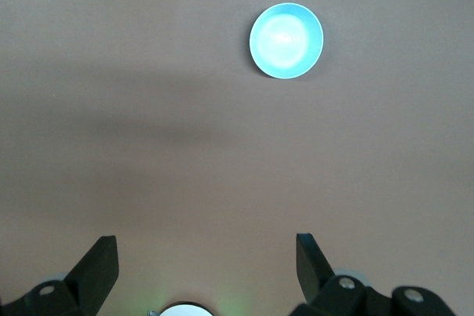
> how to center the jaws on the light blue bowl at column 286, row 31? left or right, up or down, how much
Right 12 centimetres, up 18 centimetres.
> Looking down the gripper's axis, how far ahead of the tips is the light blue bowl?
Roughly 38 centimetres.
